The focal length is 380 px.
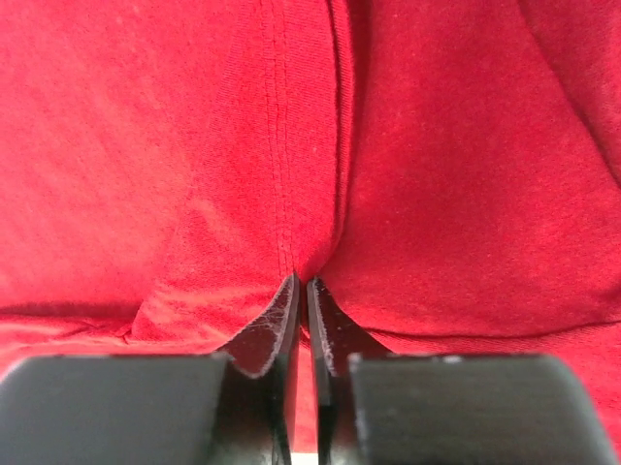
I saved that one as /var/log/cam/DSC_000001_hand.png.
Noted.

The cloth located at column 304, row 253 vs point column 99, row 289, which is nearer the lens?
Between the cloth located at column 304, row 253 and point column 99, row 289, the lens is nearest to the cloth located at column 304, row 253.
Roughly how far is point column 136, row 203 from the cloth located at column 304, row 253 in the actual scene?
The actual distance between point column 136, row 203 and the cloth located at column 304, row 253 is close to 8 cm.
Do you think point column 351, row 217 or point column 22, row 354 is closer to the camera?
Out of point column 351, row 217 and point column 22, row 354, closest to the camera is point column 351, row 217.
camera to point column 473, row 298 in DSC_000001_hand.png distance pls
Along the camera's viewing axis, point column 473, row 298 in DSC_000001_hand.png is 12 cm out.
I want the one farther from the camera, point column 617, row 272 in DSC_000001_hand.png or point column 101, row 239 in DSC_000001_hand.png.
Between point column 617, row 272 in DSC_000001_hand.png and point column 101, row 239 in DSC_000001_hand.png, the greater distance from the camera belongs to point column 101, row 239 in DSC_000001_hand.png.
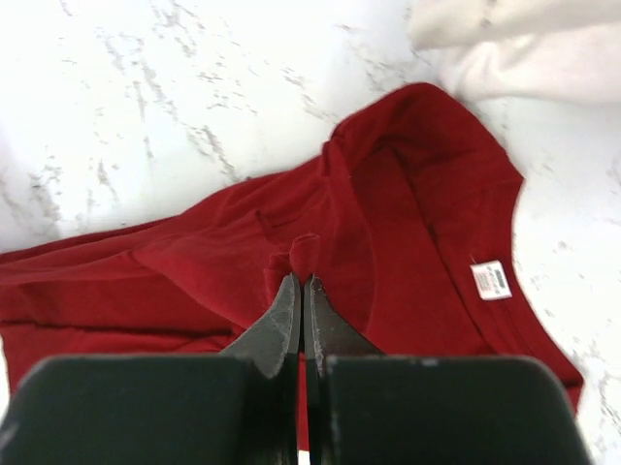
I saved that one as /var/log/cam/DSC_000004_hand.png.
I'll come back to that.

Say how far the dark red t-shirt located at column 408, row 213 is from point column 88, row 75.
A straight line from the dark red t-shirt located at column 408, row 213 to point column 88, row 75 would be 37 cm long.
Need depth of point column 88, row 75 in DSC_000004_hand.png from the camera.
In camera coordinates, point column 88, row 75 in DSC_000004_hand.png has a depth of 41 cm.
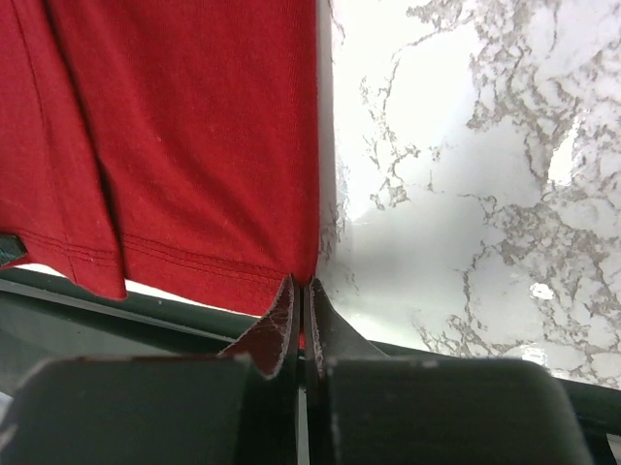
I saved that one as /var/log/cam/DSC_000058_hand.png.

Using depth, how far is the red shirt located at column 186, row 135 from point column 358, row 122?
The straight-line distance between the red shirt located at column 186, row 135 and point column 358, row 122 is 7 cm.
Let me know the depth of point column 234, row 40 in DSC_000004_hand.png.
Measured from the camera, point column 234, row 40 in DSC_000004_hand.png is 34 cm away.
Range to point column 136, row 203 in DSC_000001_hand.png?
Looking through the camera, point column 136, row 203 in DSC_000001_hand.png is about 17 cm away.
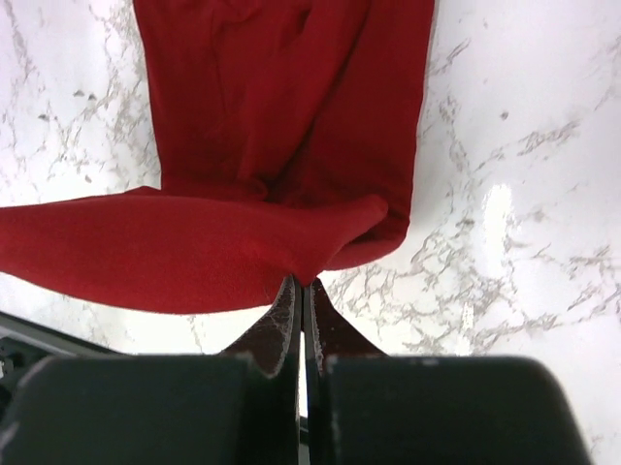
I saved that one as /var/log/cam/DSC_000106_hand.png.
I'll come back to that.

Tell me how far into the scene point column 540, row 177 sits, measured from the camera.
From where the picture was taken, point column 540, row 177 is about 27 cm away.
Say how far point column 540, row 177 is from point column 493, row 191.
In the real scene, point column 540, row 177 and point column 493, row 191 are separated by 3 cm, point to point.
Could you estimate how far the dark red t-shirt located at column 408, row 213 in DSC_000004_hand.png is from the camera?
Looking through the camera, the dark red t-shirt located at column 408, row 213 in DSC_000004_hand.png is about 29 cm away.
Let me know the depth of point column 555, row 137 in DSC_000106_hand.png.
Seen from the camera, point column 555, row 137 in DSC_000106_hand.png lies at a depth of 26 cm.
